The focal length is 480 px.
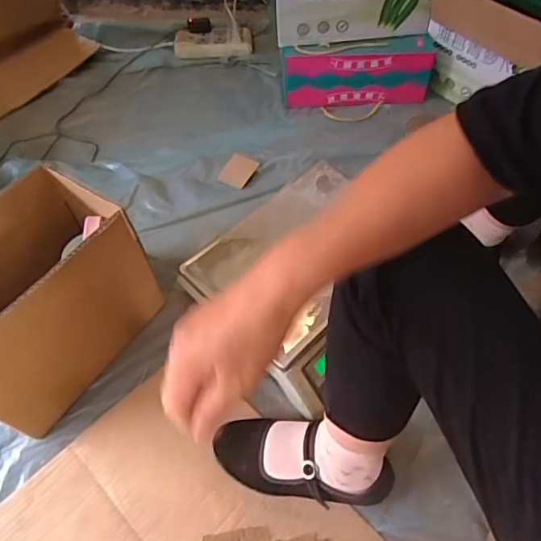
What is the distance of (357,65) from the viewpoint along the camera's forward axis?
1016mm

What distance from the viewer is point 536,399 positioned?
0.34 m

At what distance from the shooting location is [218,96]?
3.812 ft

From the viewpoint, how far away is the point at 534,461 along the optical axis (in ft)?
1.15

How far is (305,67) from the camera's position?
3.362ft

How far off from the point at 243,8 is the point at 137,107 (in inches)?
16.31

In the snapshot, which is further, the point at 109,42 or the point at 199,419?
the point at 109,42

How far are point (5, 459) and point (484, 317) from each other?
68.2cm

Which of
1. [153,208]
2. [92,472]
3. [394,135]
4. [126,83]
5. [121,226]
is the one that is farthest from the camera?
[126,83]

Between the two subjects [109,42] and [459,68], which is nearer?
[459,68]

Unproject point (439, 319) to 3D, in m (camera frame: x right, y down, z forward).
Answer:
(0.133, 0.035, 0.369)

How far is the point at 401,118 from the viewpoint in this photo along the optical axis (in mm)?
1090

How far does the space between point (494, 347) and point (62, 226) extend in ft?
2.03

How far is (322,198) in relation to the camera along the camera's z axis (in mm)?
852

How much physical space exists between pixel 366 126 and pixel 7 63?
96.1cm

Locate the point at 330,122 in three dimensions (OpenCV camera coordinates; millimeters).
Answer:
(143, -351, 1081)

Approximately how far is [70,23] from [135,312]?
936 mm

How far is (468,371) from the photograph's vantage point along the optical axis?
0.37 metres

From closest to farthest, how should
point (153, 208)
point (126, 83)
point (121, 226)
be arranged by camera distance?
point (121, 226)
point (153, 208)
point (126, 83)

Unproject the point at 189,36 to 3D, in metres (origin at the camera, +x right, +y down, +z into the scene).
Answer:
(-0.204, -0.610, 1.214)

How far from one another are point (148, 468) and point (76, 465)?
98mm

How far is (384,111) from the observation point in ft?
3.58

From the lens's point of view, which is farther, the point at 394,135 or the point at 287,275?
the point at 394,135
